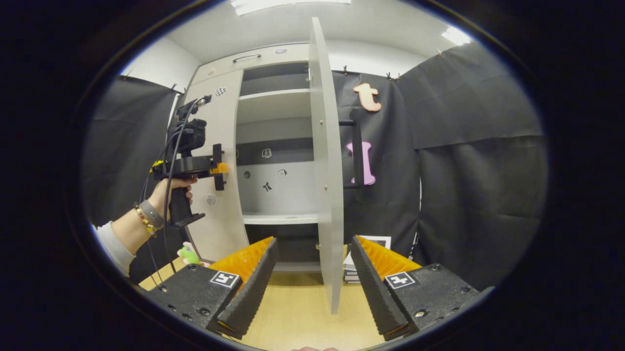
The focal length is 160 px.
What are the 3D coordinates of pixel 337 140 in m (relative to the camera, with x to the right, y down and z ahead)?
(0.026, -0.049, 0.165)

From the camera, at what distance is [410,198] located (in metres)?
0.96

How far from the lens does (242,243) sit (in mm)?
452

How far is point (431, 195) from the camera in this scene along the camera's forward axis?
2.775ft

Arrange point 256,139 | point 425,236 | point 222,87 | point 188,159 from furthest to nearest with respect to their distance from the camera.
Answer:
point 425,236 → point 256,139 → point 222,87 → point 188,159

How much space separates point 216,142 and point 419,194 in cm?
122.8

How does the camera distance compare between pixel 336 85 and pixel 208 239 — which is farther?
pixel 336 85

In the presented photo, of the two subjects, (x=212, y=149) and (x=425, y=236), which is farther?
(x=425, y=236)

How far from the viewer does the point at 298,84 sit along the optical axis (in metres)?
0.56

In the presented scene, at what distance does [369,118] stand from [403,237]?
1041 mm

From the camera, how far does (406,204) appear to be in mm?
966

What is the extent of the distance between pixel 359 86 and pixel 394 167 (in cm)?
71.2

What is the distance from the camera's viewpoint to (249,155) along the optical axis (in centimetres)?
69.9

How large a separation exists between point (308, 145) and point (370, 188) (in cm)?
53.0

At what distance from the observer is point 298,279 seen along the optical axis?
1.736 feet

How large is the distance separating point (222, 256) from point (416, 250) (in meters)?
1.39

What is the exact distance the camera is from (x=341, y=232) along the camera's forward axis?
0.17m

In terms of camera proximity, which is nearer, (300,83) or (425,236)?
(300,83)

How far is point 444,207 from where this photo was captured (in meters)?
0.74

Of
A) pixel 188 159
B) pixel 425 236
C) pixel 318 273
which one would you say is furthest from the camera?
pixel 425 236

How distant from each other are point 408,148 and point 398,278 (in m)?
1.10

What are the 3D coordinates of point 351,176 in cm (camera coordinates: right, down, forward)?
(23.4, -1.8, 94.9)

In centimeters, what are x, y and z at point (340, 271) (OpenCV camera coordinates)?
(3.8, 14.7, 18.2)
